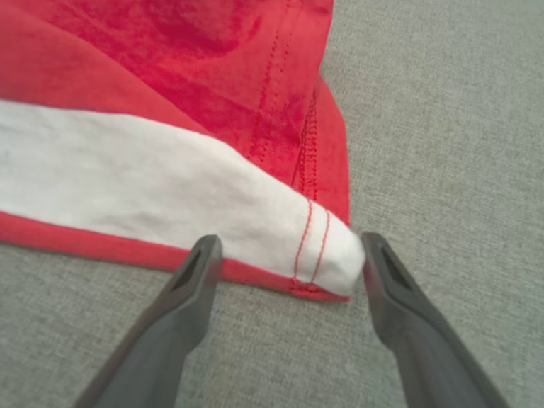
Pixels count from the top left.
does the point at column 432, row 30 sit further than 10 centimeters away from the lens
yep
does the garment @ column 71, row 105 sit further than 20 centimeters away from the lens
nope
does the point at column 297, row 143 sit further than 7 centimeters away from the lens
yep
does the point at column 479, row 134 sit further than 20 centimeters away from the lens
nope
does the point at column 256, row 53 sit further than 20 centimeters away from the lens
nope
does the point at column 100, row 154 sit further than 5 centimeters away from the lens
yep
